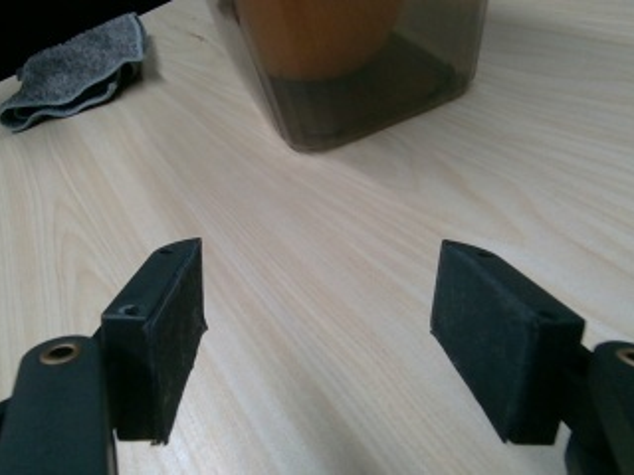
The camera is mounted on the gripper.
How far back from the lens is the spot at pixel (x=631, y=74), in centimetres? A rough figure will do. 25 centimetres.
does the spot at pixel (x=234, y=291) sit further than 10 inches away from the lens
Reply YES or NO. NO.
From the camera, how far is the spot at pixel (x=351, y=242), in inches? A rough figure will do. 8 inches.
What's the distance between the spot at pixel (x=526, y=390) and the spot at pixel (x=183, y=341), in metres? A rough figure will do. 0.06 metres.
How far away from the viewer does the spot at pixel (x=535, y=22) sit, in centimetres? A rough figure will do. 32 centimetres.
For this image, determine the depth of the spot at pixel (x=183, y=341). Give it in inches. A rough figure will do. 3 inches.
